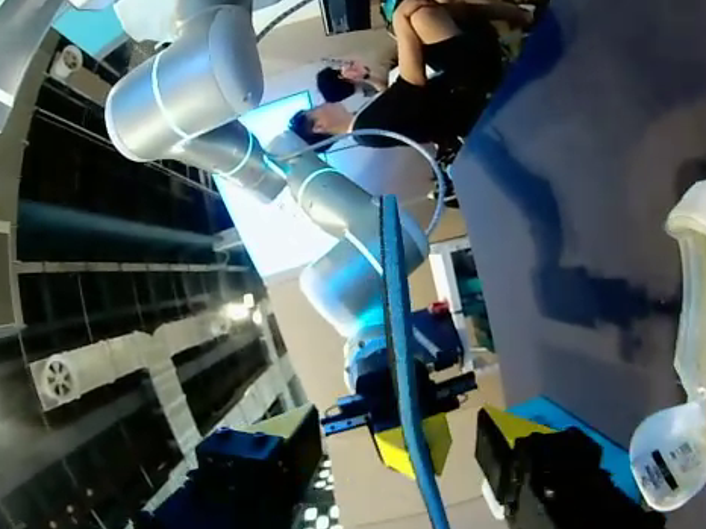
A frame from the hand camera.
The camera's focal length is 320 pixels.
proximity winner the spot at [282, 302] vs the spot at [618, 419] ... The spot at [618, 419].
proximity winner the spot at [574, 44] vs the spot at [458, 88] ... The spot at [574, 44].
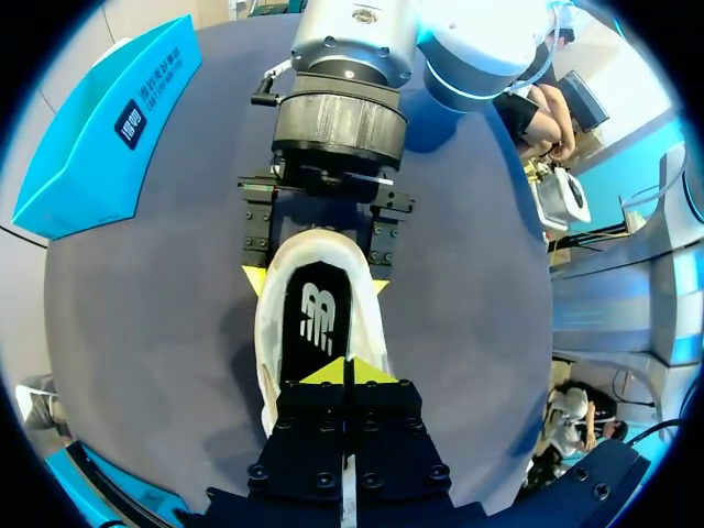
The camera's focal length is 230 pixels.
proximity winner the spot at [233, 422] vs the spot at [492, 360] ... The spot at [233, 422].
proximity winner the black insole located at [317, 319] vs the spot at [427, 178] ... The black insole located at [317, 319].
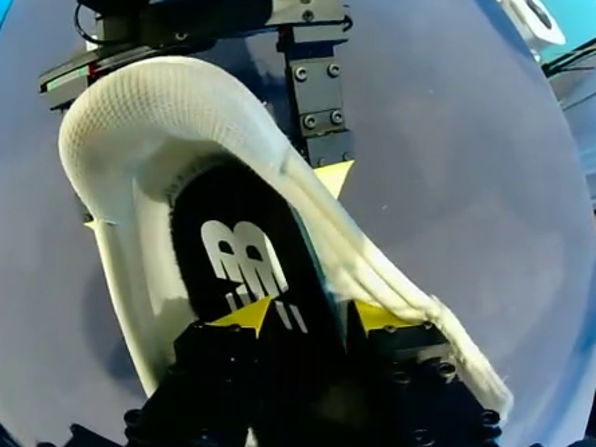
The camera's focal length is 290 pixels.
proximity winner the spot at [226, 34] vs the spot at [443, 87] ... The spot at [226, 34].
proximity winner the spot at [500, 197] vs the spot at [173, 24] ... The spot at [173, 24].
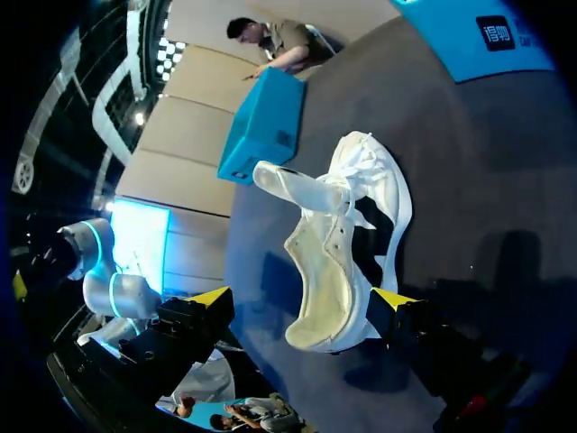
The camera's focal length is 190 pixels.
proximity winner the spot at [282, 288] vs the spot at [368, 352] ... The spot at [368, 352].
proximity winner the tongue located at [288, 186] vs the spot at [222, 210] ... The tongue located at [288, 186].
